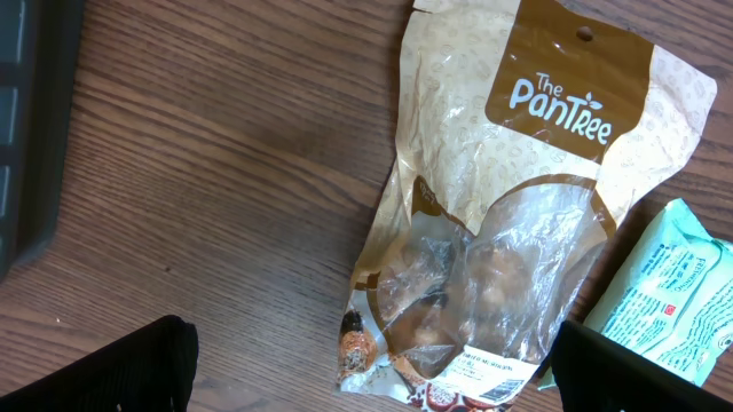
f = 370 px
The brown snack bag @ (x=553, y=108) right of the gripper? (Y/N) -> Y
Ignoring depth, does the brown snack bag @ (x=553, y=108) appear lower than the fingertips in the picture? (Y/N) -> N
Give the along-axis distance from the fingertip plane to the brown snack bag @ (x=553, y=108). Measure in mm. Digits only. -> 90
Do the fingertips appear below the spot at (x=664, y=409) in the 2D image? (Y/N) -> N
